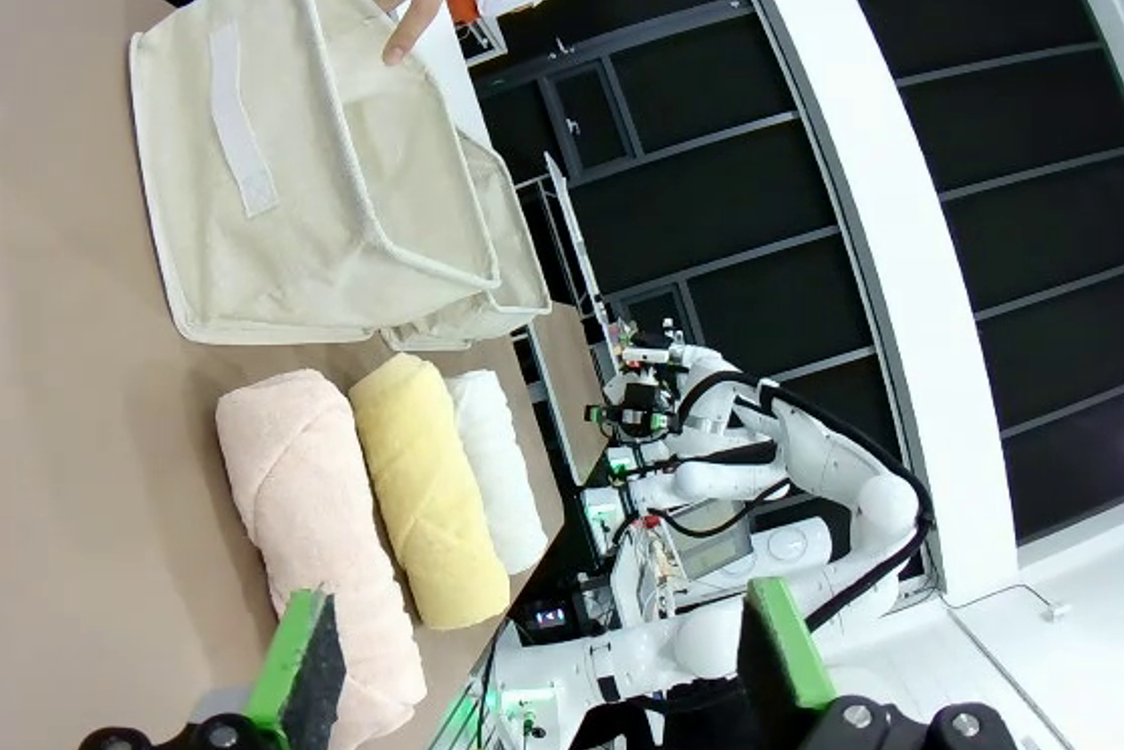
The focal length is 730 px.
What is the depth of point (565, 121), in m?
4.06
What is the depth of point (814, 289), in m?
4.04
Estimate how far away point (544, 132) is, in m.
4.12
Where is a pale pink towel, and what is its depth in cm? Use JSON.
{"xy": [287, 436], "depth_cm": 37.4}
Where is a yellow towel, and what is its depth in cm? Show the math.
Position in the image: (422, 476)
Endpoints: (386, 363), (469, 624)
Span in pixels = √((469 - 386)² + (624 - 363)²) = 274 px
Physical span ≈ 21.6 cm
Depth = focal length × physical span / span in pixels = 730 × 21.6 / 274 = 57.5 cm
